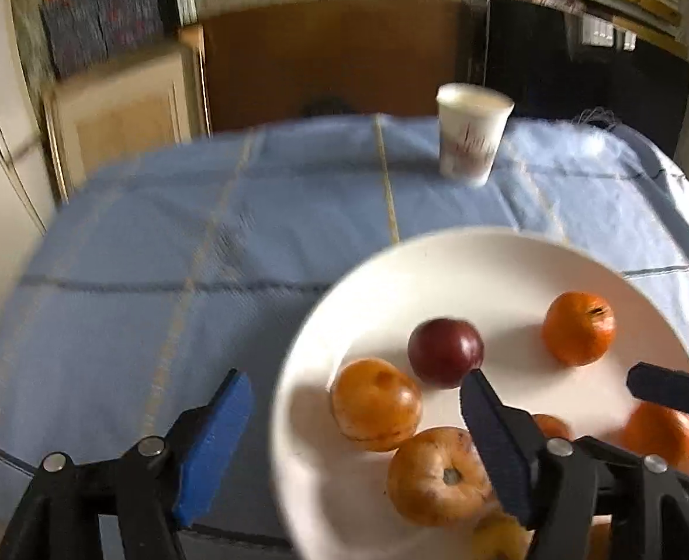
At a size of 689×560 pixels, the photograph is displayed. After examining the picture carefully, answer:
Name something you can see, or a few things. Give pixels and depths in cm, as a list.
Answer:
- tangerine [579, 328]: 16.8 cm
- blue tablecloth [184, 262]: 27.4 cm
- white plate [477, 262]: 22.8 cm
- dark plum [444, 353]: 16.6 cm
- paper cup [472, 141]: 29.5 cm
- orange-brown fruit [377, 404]: 14.1 cm

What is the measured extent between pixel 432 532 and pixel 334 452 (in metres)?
0.062

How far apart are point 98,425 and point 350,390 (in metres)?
0.169

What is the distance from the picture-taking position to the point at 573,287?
214 millimetres

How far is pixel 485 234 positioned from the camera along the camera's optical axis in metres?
0.228

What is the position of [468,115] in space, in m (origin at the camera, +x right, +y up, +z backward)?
(0.107, 0.144, -0.277)

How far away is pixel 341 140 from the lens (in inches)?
15.61

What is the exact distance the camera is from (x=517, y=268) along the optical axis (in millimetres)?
227

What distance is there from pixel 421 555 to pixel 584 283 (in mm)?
201

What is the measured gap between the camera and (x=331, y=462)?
156 millimetres

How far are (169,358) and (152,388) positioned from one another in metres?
0.024

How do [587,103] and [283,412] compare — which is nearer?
[283,412]

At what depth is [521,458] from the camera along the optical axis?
0.069m

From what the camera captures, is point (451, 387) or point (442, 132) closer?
point (451, 387)

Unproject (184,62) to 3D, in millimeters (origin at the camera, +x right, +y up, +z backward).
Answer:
(-489, 657, -865)

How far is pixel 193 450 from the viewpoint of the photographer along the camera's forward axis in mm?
72

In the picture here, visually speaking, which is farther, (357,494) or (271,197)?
(271,197)

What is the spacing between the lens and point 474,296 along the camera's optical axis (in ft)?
0.733
